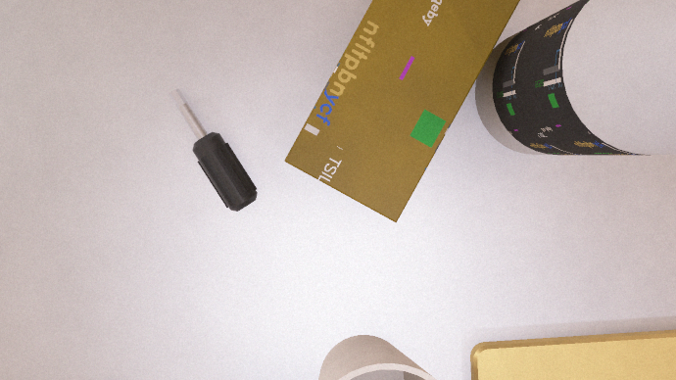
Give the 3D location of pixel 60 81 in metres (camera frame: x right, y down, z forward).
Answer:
(-0.168, -0.065, 0.464)

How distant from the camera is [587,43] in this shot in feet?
1.005

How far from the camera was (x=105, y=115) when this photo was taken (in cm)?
46.7

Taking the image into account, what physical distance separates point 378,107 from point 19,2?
0.230 m

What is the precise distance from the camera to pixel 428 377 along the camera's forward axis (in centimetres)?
37.6

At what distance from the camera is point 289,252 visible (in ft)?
1.569

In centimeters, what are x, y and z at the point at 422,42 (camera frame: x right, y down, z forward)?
(4.4, -7.7, 40.8)

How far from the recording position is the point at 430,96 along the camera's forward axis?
410 mm

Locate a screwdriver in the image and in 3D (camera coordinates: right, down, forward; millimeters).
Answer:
(217, 161), at (-70, -17, 453)

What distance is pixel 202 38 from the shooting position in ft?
1.538

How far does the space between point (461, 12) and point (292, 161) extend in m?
0.117

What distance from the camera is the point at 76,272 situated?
470 millimetres

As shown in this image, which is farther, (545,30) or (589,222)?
(589,222)

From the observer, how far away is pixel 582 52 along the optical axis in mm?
311

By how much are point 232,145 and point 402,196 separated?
120 mm

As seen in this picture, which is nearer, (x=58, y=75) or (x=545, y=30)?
(x=545, y=30)

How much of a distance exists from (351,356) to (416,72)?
153mm
